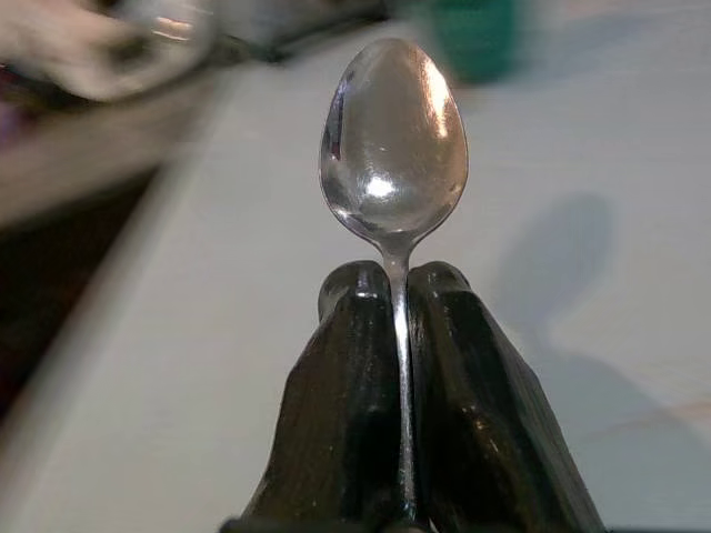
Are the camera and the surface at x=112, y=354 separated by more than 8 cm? yep
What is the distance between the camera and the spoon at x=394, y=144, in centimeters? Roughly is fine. 12 cm
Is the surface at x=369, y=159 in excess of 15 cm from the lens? nope
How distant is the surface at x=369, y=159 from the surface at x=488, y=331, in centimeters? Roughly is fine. 6 cm
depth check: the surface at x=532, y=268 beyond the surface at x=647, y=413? yep
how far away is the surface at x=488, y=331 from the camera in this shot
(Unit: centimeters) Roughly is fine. 7 cm
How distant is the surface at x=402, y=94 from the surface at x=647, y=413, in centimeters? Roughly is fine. 11 cm
